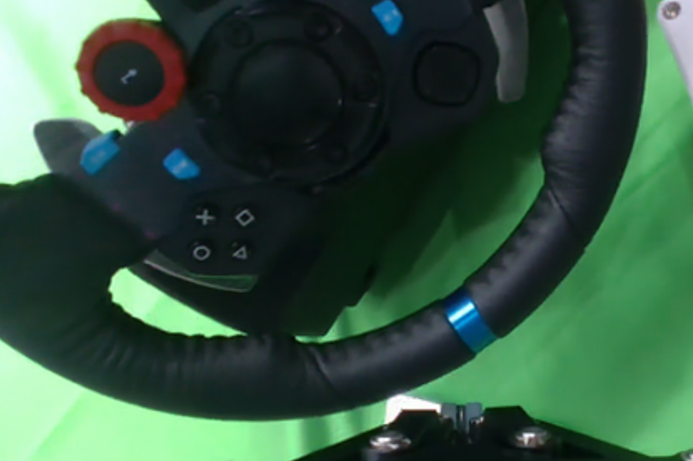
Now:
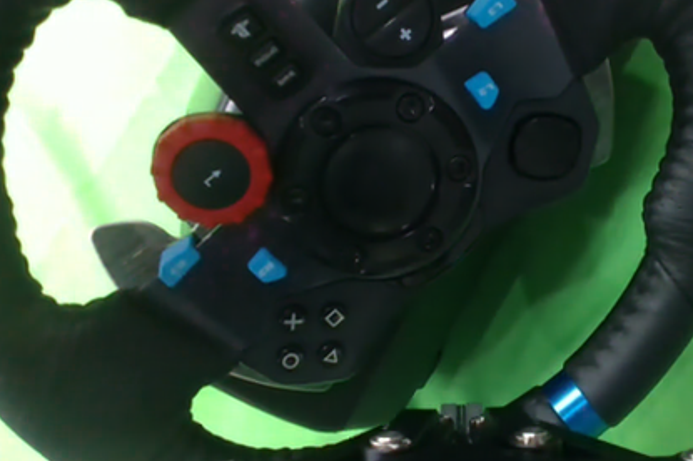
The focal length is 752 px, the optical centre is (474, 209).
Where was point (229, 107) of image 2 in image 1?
[153, 14]
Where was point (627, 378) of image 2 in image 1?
[516, 295]
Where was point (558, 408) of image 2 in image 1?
[452, 319]
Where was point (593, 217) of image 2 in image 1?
[520, 157]
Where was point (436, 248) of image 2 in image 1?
[342, 161]
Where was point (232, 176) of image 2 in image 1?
[148, 76]
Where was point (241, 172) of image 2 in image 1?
[156, 74]
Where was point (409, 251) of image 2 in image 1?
[316, 162]
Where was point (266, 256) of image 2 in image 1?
[180, 155]
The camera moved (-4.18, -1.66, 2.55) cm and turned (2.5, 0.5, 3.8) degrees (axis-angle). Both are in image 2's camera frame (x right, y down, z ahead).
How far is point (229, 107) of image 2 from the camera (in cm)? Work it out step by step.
In image 1: (153, 14)
Lens distortion: small
Without the rotation = (153, 14) rotated by (-2.5, -0.5, -3.8) degrees = (137, 70)
Shift in x = 137 - 229 = -92 px
Pixels from centre = 137 - 474 = -337 px
Depth = (focal length × move right - pixels from centre × move ahead) / shift = (752 × (-4.18) - (-337) × 2.55) / (-92) = (-3143.36 - (-859.35)) / (-92) = -2284.01 / (-92) = 24.8 cm
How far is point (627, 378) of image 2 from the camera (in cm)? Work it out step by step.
In image 1: (516, 295)
Lens distortion: small
Without the rotation = (516, 295) rotated by (-2.5, -0.5, -3.8) degrees = (516, 326)
Shift in x = 516 - 627 = -111 px
Pixels from centre = 516 - 474 = 42 px
Depth = (focal length × move right - pixels from centre × move ahead) / shift = (752 × (-4.18) - 42 × 2.55) / (-111) = (-3143.36 - 107.1) / (-111) = -3250.46 / (-111) = 29.3 cm
